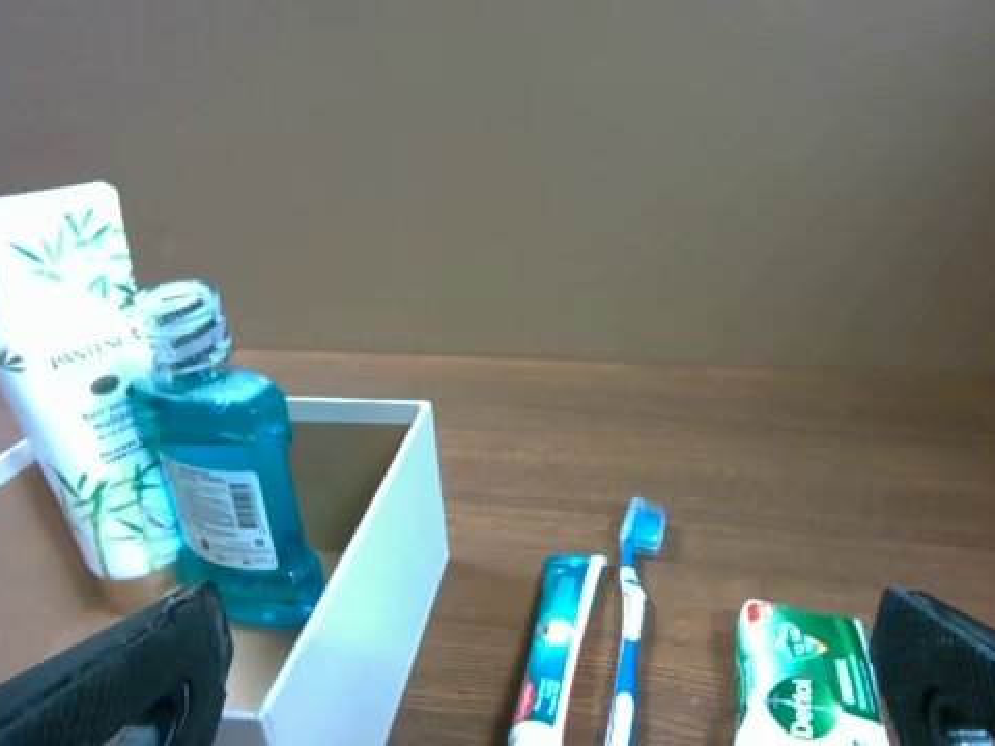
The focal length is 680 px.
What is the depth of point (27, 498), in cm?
31.4
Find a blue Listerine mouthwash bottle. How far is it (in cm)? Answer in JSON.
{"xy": [208, 405], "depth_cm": 28.2}
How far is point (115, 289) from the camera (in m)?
0.306
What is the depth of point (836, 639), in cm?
29.4
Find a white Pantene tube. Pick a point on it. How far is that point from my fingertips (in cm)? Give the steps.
Where the fingertips would meet: pixel (566, 617), depth: about 9.5 cm
White Pantene tube: pixel (27, 257), depth: about 27.8 cm
Ahead = object depth - fingertip depth = 27.8 - 9.5 = 18.3 cm
Right of the fingertips: about -22.5 cm
Down from the fingertips: about -8.2 cm
Total distance = sqrt(ahead^2 + right^2 + down^2) = sqrt(18.3^2 + (-22.5)^2 + (-8.2)^2) = 30.1 cm
